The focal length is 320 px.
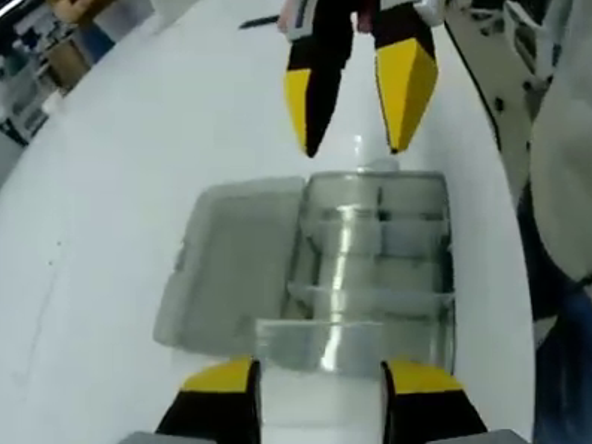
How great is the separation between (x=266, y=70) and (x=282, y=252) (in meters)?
0.355

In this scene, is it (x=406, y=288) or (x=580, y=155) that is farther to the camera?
(x=406, y=288)

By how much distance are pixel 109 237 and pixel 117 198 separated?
0.224 feet

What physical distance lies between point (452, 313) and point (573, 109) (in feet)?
0.559

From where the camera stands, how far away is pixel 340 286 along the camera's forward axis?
26.2 cm

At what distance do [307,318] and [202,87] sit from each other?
45.4 centimetres

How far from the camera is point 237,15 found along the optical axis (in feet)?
2.407

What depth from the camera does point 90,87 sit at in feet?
2.601

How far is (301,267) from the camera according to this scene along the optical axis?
0.249 metres

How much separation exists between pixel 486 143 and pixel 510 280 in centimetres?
16.5

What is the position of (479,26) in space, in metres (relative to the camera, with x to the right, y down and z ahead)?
(1.392, -1.541, 1.805)

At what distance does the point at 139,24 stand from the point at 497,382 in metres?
1.700

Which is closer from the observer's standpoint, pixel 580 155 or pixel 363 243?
pixel 580 155

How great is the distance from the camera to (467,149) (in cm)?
30.6

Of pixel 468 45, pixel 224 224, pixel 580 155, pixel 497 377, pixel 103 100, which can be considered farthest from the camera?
pixel 468 45

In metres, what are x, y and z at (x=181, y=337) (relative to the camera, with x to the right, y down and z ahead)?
(-0.101, 0.100, 0.251)

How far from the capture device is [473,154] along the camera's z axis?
0.302 metres

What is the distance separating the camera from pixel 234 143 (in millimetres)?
399

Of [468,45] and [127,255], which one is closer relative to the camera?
[127,255]

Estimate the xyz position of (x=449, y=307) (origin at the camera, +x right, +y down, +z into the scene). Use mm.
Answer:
(106, 60, 196)

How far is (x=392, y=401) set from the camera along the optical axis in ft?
0.253

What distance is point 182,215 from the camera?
0.354 meters

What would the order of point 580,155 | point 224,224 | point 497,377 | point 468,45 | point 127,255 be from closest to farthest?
1. point 580,155
2. point 497,377
3. point 224,224
4. point 127,255
5. point 468,45
